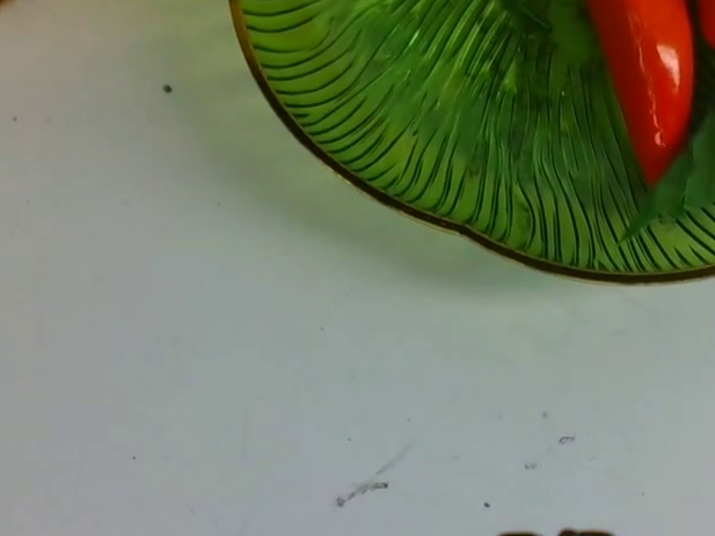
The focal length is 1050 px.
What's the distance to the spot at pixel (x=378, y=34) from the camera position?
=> about 0.320 m
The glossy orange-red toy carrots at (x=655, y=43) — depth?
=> about 0.286 m
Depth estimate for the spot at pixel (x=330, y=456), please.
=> about 0.319 m
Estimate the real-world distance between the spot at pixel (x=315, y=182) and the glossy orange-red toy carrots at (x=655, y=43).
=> about 0.110 m
